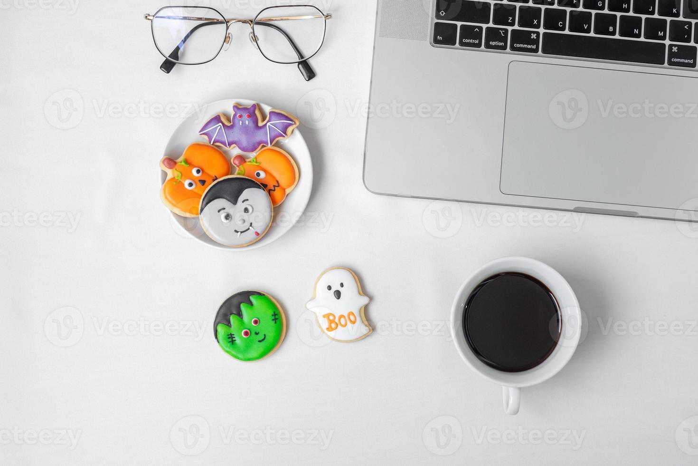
Q: Can I get the width of the white round plate? Reply in plain English.
A: Just about 117 millimeters.
Q: Can I get the width of the white ghost cookie at (340, 305)? Reply in plain English.
A: Just about 43 millimeters.
Q: Can I get the width of the white coffee cup? Reply in plain English.
A: Just about 92 millimeters.
